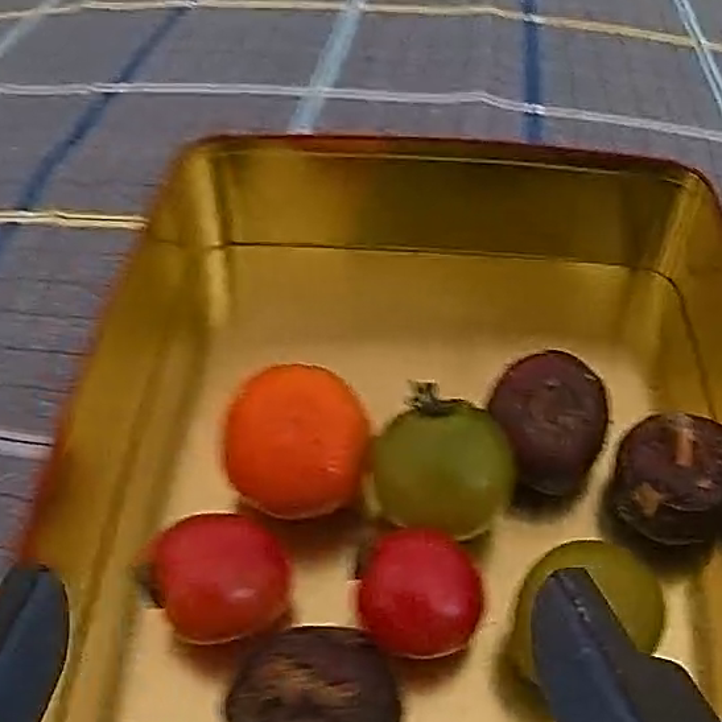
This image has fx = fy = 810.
Input: Mirror the photo across its vertical centre line. From the big orange seen at <295, 437>, which way is the green tomato seen at <441, 461> now, left or right?
Output: left
Input: If the gripper ignored the item closer to the image's top edge, which of the big orange seen at <295, 437> or the small red tomato seen at <420, 586> would it pick?
Output: the small red tomato
Input: If you extend the line from the small red tomato seen at <420, 586> through the big orange seen at <295, 437> beyond the big orange seen at <295, 437>, does it keep heading right or left horizontally?
Output: left
